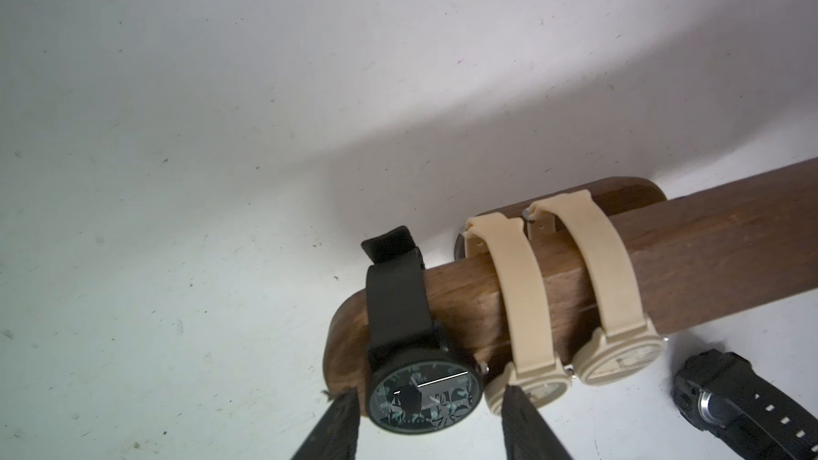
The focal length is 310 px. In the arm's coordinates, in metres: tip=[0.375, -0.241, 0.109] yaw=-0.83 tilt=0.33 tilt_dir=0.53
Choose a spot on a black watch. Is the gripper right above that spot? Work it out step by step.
Black watch: at (424, 398)
Going straight down, the gripper lands at: (433, 394)
Gap right in the image: about -0.003 m
Gap up in the image: about -0.002 m
Image right, in the arm's axes = (cos(yaw), sin(yaw)) = (cos(-0.83), sin(-0.83)) = (0.675, -0.738)
Image up, in the arm's axes = (-sin(yaw), cos(yaw)) = (0.738, 0.675)
Move = gap right * image right + gap up * image up = -0.003 * (0.675, -0.738) + (-0.002) * (0.738, 0.675) = (-0.004, 0.001) m
New position = tip + move = (0.375, -0.241) + (-0.004, 0.001) = (0.371, -0.240) m
Length of the move = sqrt((-0.004)^2 + 0.001^2) = 0.004 m
Lined up (within 0.02 m)? 0.004 < 0.02, so yes
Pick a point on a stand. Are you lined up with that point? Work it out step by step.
Stand: at (712, 252)
Going straight down, the gripper lands at: (433, 394)
Gap right in the image: about 0.104 m
Gap up in the image: about 0.039 m
Image right, in the arm's axes = (cos(yaw), sin(yaw)) = (cos(-0.83), sin(-0.83)) = (0.675, -0.738)
Image up, in the arm's axes = (-sin(yaw), cos(yaw)) = (0.738, 0.675)
Move = gap right * image right + gap up * image up = 0.104 * (0.675, -0.738) + 0.039 * (0.738, 0.675) = (0.099, -0.050) m
New position = tip + move = (0.375, -0.241) + (0.099, -0.050) = (0.474, -0.291) m
Length of the move = sqrt(0.099^2 + (-0.050)^2) = 0.111 m
Lined up (within 0.02 m)? 0.111 >= 0.02, so no
